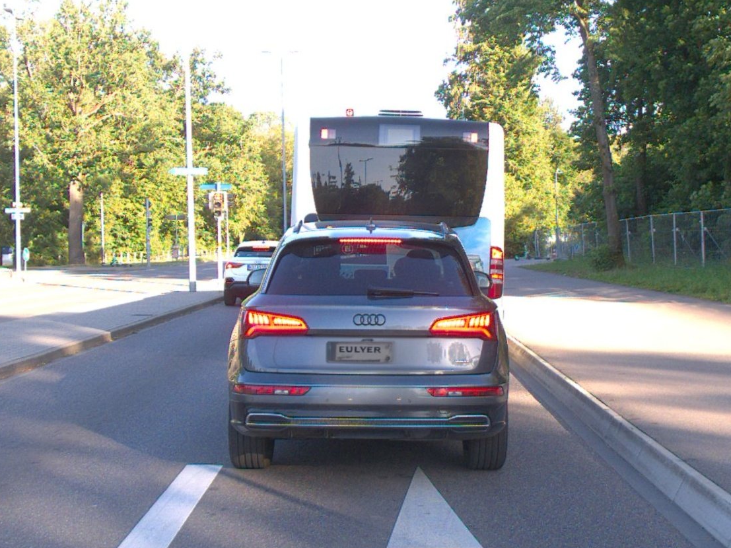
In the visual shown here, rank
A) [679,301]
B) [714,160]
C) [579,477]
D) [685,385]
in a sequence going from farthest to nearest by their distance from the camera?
[714,160]
[679,301]
[685,385]
[579,477]

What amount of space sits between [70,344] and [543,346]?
21.3 feet

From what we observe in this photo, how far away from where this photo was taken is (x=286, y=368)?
21.7ft

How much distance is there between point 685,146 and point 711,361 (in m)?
28.3

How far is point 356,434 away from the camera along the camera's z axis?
6.64 m

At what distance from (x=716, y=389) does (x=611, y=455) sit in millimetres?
2264

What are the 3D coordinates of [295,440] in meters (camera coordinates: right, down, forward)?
(-0.47, 1.08, 7.30)

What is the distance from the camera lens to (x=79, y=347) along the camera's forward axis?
14996 mm

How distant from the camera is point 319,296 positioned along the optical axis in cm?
663

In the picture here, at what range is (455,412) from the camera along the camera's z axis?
6.53m

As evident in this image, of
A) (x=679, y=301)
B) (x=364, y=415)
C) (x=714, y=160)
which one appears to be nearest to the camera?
(x=364, y=415)

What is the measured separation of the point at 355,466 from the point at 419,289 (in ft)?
3.64

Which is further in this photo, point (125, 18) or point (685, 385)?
point (125, 18)

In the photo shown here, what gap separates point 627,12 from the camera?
40.3 m

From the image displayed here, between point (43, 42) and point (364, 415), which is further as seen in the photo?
point (43, 42)

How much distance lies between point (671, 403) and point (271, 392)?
3.95 metres

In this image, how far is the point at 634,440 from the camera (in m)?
7.81

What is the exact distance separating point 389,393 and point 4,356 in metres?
8.41

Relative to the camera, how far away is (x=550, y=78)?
145 feet

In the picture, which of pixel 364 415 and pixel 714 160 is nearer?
pixel 364 415

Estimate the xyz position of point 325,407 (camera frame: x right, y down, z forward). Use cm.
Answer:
(-24, 76, 647)

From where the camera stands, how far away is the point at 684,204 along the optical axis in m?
40.5

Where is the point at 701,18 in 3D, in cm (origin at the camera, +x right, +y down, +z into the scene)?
(1138, -822, 3547)
